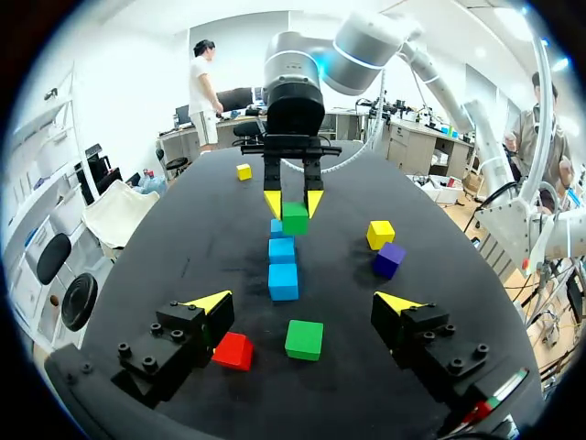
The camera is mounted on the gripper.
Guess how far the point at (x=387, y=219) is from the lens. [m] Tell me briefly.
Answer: The point at (x=387, y=219) sits about 0.33 m away.
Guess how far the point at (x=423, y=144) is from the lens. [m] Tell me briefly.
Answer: The point at (x=423, y=144) sits about 1.63 m away.
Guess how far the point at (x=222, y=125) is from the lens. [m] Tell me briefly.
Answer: The point at (x=222, y=125) sits about 2.06 m away.
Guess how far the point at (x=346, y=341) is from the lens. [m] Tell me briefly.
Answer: The point at (x=346, y=341) sits about 0.17 m away.
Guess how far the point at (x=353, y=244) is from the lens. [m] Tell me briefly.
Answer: The point at (x=353, y=244) sits about 0.28 m away.
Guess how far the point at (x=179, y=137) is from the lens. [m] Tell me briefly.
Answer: The point at (x=179, y=137) sits about 2.39 m away.
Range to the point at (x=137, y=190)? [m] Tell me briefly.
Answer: I'd say 1.35 m.
